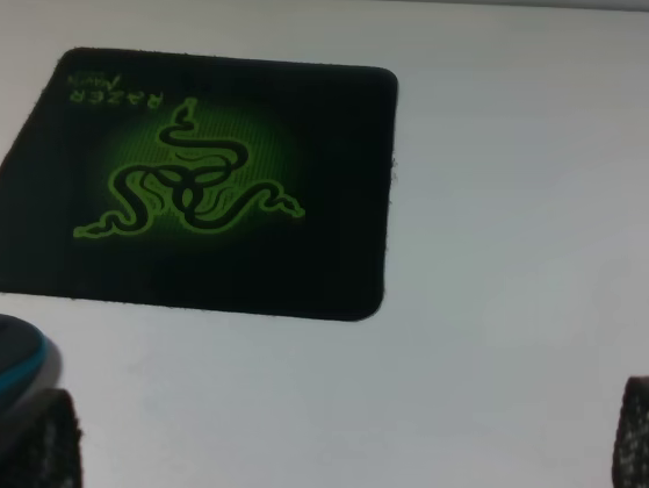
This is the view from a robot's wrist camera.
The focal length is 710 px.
depth to the point at (512, 471) = 37.0 cm
the point at (524, 71) distance to camera = 57.7 cm
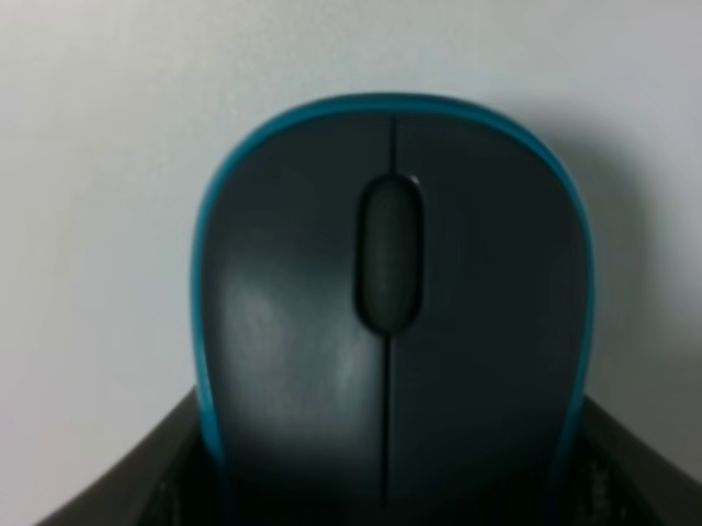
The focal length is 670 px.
depth to the point at (641, 38) = 13.6 cm
the mouse at (389, 318) distance to camera = 9.4 cm
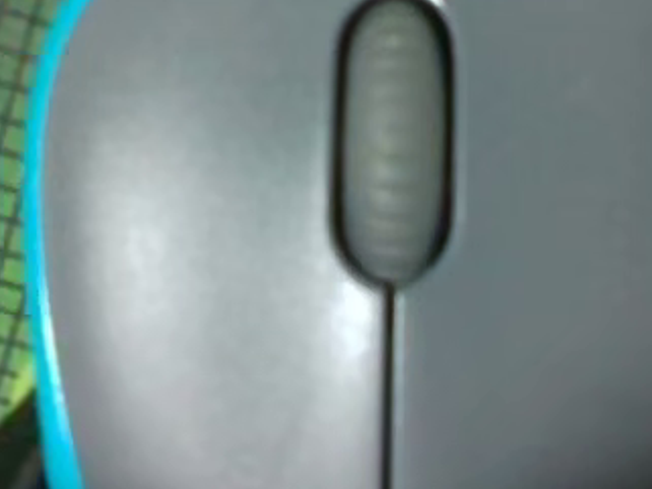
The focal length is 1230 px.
depth to the mouse at (395, 276) = 9.9 cm
the point at (252, 216) distance to camera = 9.9 cm
